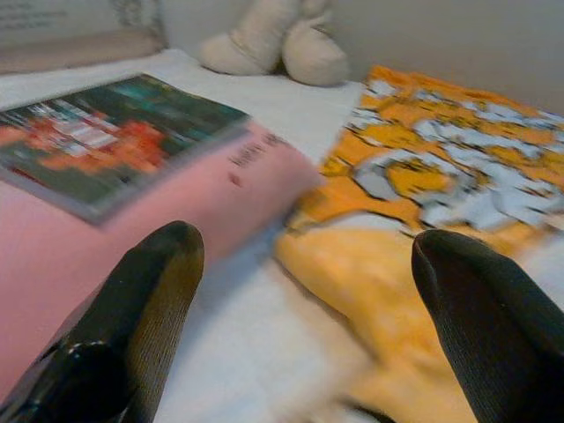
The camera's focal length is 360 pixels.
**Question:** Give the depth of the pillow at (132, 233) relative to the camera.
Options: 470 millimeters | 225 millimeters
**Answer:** 225 millimeters

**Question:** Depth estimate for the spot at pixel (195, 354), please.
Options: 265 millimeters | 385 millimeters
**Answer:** 265 millimeters

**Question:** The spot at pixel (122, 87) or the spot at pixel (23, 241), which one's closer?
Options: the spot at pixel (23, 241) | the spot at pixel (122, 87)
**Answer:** the spot at pixel (23, 241)

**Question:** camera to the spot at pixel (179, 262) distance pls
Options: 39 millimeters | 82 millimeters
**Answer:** 82 millimeters

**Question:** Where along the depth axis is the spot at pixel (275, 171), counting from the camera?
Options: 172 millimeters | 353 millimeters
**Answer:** 353 millimeters

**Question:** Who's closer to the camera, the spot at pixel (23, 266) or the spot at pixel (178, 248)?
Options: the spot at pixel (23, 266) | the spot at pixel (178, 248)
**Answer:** the spot at pixel (178, 248)

